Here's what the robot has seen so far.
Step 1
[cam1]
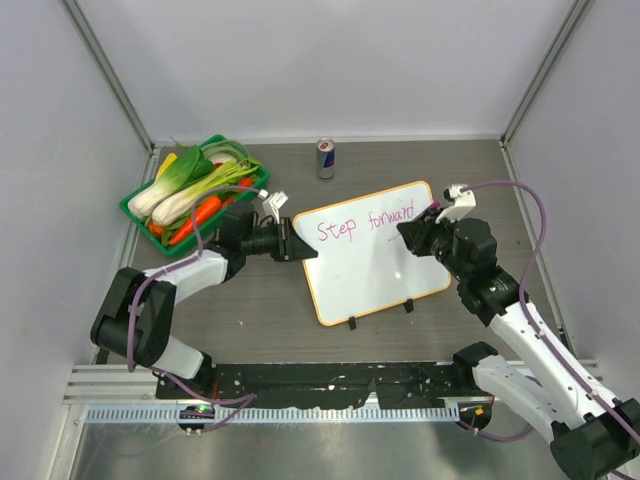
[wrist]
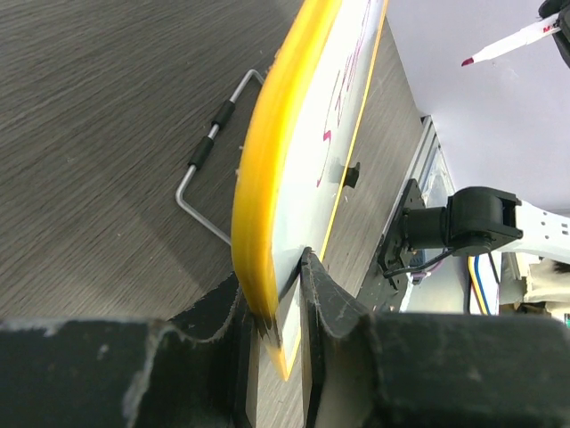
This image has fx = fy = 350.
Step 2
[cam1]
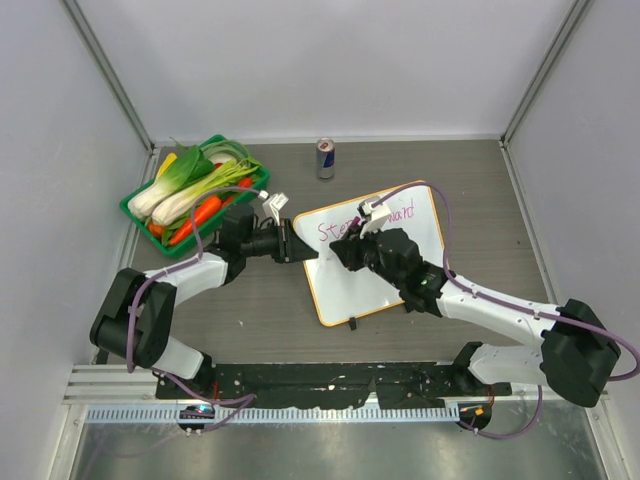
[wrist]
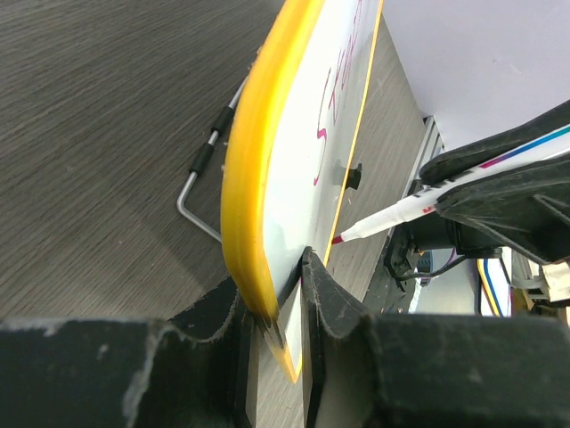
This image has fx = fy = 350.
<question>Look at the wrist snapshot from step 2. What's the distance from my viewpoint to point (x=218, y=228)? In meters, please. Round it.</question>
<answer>Close to 0.27 meters.</answer>
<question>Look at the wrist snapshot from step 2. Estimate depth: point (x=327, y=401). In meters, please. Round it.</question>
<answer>Somewhere near 0.06 meters.</answer>
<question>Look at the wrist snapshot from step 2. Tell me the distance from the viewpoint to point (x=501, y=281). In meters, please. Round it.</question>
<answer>The camera is 0.94 meters from point (x=501, y=281).</answer>
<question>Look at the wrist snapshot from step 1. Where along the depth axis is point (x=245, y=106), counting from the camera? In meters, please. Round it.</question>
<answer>0.31 meters from the camera.</answer>
